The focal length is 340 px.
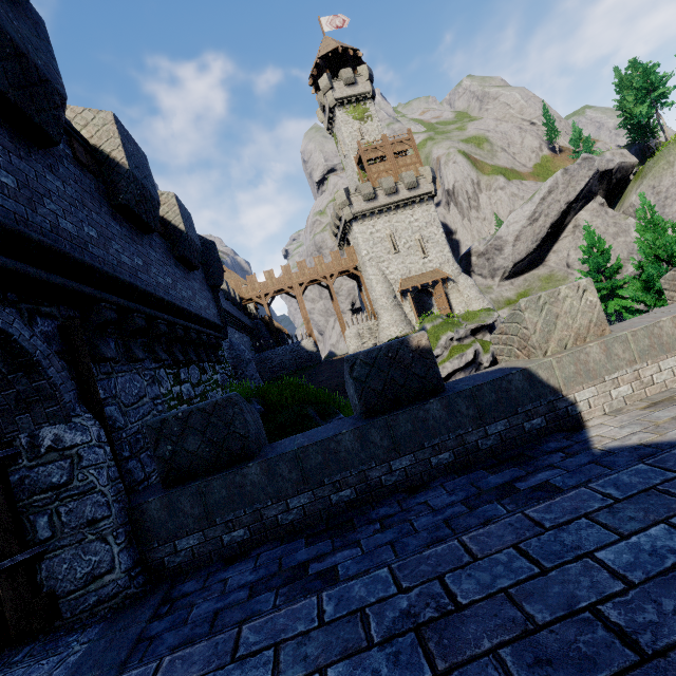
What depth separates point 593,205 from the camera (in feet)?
128

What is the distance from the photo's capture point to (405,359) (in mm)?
5184

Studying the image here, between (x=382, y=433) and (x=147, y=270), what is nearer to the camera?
(x=382, y=433)

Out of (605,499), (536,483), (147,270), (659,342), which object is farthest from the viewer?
(147,270)

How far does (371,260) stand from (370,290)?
143 inches

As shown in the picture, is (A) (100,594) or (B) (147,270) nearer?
(A) (100,594)

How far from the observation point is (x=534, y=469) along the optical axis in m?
4.21

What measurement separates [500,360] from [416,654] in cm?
609

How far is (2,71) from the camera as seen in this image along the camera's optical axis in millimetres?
3652

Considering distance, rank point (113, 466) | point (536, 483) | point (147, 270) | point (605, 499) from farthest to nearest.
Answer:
1. point (147, 270)
2. point (113, 466)
3. point (536, 483)
4. point (605, 499)

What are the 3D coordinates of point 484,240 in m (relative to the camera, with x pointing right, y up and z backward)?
(19.64, 13.12, -45.38)

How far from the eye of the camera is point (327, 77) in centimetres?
4100

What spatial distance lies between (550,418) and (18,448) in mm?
7066

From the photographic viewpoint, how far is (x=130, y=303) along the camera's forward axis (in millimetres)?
5867

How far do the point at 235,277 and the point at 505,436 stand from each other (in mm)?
50129

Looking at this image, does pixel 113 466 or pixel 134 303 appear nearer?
pixel 113 466

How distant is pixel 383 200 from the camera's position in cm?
3769

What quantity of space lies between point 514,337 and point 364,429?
3.18 meters

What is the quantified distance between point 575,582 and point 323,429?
4215 millimetres

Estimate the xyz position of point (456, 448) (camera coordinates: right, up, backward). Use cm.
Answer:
(172, -159, -488)

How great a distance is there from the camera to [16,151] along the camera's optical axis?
4.02 metres

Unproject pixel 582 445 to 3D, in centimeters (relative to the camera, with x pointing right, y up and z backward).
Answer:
(320, -141, -443)

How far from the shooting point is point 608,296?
33.5 m
